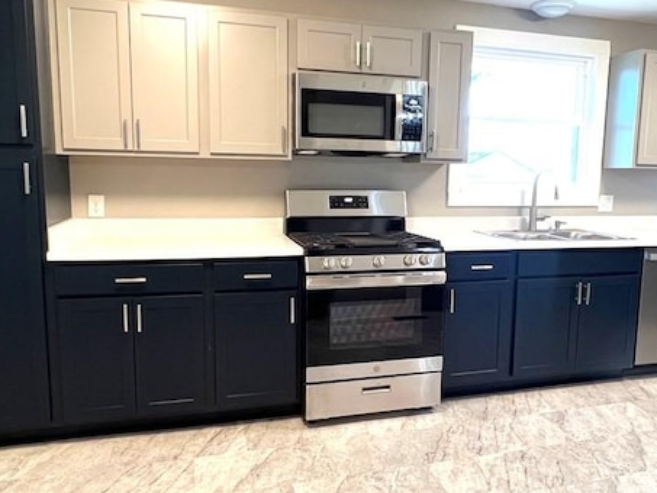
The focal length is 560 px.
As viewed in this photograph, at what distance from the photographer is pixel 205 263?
2722mm

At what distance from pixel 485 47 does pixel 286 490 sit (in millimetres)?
2911

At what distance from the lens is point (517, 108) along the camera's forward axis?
148 inches

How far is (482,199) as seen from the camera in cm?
370

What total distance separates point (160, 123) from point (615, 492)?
8.90 feet

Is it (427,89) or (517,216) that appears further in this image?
(517,216)

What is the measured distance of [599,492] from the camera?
2261mm

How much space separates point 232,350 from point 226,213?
88 cm

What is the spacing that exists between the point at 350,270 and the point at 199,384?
93cm

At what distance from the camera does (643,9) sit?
3515mm

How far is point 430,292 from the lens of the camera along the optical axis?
9.67ft

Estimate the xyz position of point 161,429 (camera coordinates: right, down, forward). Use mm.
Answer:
(-826, 915, 2844)

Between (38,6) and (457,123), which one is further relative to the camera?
(457,123)

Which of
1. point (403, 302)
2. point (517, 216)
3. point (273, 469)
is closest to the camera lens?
point (273, 469)

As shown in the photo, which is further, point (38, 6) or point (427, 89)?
point (427, 89)

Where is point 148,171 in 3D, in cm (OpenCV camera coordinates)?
(-100, -42, 320)

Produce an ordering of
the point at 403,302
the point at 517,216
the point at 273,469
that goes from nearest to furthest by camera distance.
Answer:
the point at 273,469
the point at 403,302
the point at 517,216

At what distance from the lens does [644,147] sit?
360 cm

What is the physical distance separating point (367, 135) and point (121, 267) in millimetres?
1439

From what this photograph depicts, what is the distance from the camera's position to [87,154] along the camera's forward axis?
288 centimetres

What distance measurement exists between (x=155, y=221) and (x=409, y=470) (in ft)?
6.29

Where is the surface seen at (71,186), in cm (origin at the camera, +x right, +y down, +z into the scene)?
(-138, -33, 312)

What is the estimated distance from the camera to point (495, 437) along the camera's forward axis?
2.75m
